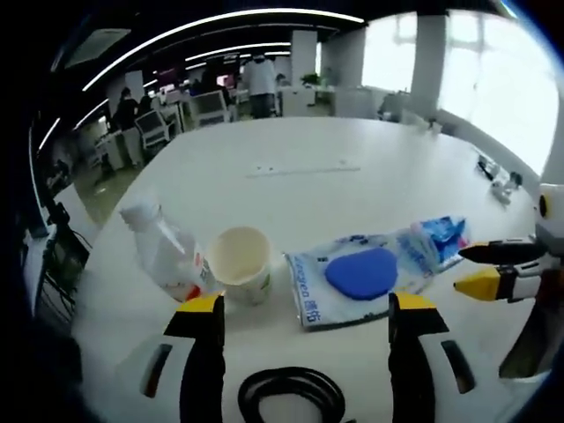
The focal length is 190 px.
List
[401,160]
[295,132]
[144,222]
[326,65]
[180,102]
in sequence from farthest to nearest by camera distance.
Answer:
[326,65] → [180,102] → [295,132] → [401,160] → [144,222]

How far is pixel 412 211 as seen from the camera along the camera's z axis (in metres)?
0.351

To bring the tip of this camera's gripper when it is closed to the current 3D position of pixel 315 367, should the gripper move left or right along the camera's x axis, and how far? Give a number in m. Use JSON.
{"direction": "right", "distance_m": 0.019}

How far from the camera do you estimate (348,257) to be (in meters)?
0.259

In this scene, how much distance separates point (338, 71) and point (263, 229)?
5.485 m

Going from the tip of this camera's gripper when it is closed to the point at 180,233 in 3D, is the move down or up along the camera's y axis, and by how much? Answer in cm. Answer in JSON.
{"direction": "up", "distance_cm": 3.7}

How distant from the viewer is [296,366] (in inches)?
6.31

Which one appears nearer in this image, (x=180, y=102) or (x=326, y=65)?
(x=180, y=102)

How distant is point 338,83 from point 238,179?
207.16 inches

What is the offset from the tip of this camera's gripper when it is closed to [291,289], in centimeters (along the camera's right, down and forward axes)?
(-0.9, 4.4, 11.0)

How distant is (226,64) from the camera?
203.7 centimetres

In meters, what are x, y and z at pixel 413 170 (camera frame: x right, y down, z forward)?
(0.355, -0.148, 0.496)

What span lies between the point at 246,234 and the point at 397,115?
2.232 metres

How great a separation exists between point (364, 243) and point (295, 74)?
17.807 feet

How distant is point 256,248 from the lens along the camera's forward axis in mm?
198

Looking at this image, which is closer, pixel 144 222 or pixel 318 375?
pixel 144 222

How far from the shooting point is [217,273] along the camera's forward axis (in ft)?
0.553

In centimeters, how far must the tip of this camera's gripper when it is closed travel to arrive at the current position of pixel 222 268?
9.7

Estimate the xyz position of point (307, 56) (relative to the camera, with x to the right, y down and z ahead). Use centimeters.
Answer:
(20.9, -438.6, 369.9)

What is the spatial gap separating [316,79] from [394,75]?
4.674ft

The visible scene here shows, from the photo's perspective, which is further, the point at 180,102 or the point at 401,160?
the point at 180,102

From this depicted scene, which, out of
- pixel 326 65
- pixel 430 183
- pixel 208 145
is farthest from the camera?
pixel 326 65

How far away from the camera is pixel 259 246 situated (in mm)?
196

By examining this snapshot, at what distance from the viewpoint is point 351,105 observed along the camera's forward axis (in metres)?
1.674

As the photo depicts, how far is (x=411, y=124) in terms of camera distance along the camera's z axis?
4.728 feet

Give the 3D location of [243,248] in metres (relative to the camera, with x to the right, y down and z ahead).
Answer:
(-0.062, 0.033, 0.198)

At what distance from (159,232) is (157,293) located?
0.607ft
